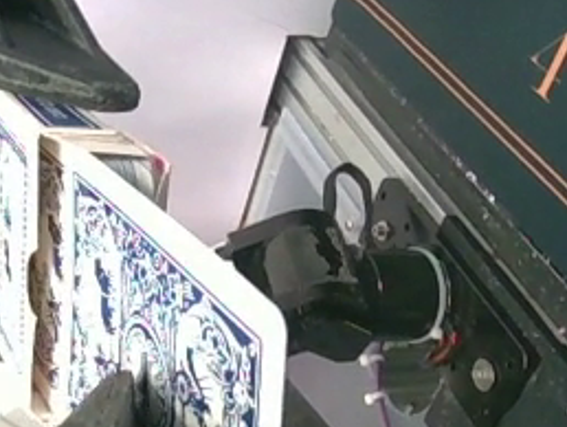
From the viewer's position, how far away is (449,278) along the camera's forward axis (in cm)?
58.3

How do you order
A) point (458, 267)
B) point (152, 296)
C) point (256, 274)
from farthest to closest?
1. point (458, 267)
2. point (256, 274)
3. point (152, 296)

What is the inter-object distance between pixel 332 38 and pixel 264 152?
16.0 cm

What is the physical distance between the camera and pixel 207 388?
4.79 inches

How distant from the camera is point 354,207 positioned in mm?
701

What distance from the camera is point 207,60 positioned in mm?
790

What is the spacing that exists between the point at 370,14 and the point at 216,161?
0.240 meters

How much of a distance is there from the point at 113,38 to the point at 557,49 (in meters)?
0.385

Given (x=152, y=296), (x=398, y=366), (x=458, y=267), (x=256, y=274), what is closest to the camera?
(x=152, y=296)

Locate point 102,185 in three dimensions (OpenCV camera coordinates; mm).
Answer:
(-32, -5, 152)

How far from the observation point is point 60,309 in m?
0.171

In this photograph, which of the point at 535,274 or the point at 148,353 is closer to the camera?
the point at 148,353

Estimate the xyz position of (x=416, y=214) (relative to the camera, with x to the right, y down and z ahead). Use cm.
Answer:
(9.3, 0.2, 62.5)

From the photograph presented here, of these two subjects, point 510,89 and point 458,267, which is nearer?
point 510,89

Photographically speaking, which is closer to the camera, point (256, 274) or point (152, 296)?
point (152, 296)

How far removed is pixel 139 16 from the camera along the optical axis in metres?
0.738

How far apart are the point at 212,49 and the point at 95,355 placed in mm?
652

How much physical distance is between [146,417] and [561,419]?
410mm

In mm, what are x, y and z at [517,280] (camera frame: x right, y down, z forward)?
(140, 41, 534)

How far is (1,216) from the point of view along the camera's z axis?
200mm

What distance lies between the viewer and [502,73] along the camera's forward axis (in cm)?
54.9

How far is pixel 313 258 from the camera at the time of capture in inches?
20.64

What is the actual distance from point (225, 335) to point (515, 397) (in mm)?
447
